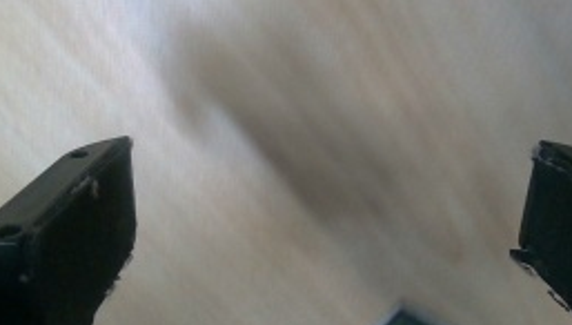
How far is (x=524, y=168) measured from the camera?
0.417ft

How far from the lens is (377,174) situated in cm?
13.0

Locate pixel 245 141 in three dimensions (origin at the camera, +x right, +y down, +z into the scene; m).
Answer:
(-0.011, -0.006, 0.128)

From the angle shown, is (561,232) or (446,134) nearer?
(561,232)

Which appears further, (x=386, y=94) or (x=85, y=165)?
(x=386, y=94)

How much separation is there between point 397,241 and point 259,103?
2.19 inches

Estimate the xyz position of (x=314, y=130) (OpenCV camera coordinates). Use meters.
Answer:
(0.007, -0.008, 0.125)

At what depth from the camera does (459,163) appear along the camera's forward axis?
5.01 inches

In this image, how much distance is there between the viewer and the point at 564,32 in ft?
0.366

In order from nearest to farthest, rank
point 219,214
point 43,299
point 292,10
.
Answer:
point 43,299 → point 292,10 → point 219,214

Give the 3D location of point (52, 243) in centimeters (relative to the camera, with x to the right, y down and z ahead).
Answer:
(-3.2, 1.1, 6.6)

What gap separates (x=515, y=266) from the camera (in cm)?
14.0

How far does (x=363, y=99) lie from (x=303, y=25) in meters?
0.024

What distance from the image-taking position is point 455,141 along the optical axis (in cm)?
12.5

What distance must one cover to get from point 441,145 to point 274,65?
0.048 meters

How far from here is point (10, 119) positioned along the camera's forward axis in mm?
128

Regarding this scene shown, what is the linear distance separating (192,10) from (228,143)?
3.5 centimetres

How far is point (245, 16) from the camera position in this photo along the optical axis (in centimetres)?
11.4

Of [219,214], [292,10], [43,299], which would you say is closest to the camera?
[43,299]

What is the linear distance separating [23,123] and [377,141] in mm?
95

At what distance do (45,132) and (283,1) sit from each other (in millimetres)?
73

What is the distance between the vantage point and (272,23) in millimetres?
114

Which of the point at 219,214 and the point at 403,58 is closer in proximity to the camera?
the point at 403,58
